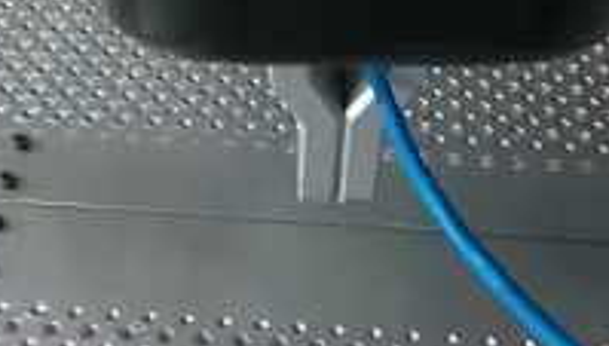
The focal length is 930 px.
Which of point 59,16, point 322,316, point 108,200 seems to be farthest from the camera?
point 59,16

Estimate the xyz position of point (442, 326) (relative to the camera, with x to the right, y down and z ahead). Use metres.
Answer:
(0.073, 0.081, 0.500)

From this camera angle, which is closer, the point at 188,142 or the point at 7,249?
the point at 7,249

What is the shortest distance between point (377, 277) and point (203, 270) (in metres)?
0.10

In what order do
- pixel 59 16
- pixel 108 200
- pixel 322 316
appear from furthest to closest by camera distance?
pixel 59 16, pixel 108 200, pixel 322 316

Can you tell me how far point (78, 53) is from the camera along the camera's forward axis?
61.9 cm

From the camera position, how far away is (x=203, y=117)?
1.926ft

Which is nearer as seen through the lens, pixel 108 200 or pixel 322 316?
pixel 322 316

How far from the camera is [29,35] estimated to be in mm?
628

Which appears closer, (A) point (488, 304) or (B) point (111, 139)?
(A) point (488, 304)

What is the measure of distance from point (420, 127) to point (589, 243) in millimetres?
123

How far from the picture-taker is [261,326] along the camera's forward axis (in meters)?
0.50

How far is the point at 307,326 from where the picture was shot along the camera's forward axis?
497 millimetres

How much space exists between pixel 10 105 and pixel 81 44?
0.07 metres

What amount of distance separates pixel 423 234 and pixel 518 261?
0.05m

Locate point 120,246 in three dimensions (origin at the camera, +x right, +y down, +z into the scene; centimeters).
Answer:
(-10.4, 4.1, 52.3)

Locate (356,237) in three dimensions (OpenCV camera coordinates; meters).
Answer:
(0.030, 0.037, 0.534)

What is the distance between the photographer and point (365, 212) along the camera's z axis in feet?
1.79

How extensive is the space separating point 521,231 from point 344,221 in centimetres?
10.2

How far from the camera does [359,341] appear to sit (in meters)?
0.49

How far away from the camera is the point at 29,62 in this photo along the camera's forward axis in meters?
0.61

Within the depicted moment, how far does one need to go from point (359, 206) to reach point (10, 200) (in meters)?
0.20

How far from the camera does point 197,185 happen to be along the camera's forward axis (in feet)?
1.81
